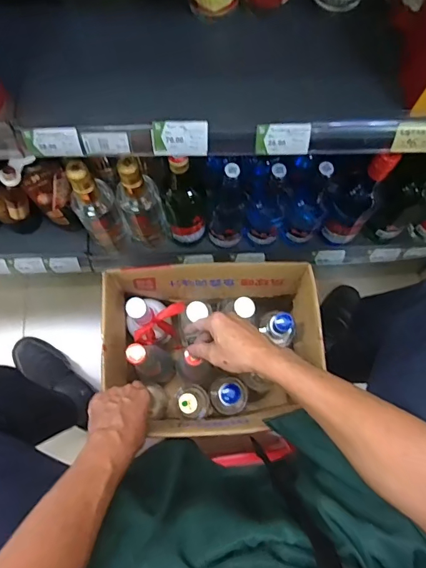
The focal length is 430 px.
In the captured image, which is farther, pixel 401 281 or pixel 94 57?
pixel 401 281

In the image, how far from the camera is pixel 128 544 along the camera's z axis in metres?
0.457

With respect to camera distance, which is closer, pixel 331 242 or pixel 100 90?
pixel 100 90

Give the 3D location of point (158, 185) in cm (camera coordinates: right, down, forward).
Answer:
(-8.8, -16.1, 70.6)

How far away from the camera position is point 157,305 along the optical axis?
2.628ft

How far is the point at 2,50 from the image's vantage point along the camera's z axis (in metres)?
0.597

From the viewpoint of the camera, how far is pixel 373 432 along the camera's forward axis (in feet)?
1.426

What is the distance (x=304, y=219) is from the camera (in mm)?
778

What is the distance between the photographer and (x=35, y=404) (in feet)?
2.159

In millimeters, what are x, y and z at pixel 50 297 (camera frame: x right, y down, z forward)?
(-373, 31, 996)

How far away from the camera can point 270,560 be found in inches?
15.83

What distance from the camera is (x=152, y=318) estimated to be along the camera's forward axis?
2.487 feet

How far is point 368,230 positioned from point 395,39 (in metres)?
0.355

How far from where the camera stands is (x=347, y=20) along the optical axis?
0.583m

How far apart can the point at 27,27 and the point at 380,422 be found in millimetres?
680

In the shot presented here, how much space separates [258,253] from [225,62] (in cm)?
35.8

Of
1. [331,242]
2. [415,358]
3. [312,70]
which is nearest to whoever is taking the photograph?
[415,358]

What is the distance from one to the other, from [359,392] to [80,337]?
0.725m

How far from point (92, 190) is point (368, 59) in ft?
1.419

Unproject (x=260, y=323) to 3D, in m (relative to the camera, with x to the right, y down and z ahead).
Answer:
(0.090, 0.074, 0.818)

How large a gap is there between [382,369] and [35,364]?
0.691m

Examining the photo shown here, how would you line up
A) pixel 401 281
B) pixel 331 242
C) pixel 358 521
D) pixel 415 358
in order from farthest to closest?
pixel 401 281, pixel 331 242, pixel 415 358, pixel 358 521

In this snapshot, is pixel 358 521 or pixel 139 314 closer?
pixel 358 521
